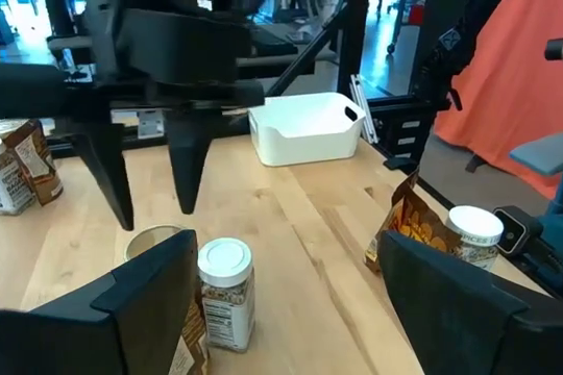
(1) is the white-lidded jar seen at (474, 223) left of the jaws
Solution: No.
(2) Distance from the jaw tips to the white-lidded jar seen at (474, 223) along the approach axis? In cm, please.
Solution: 17.9 cm.
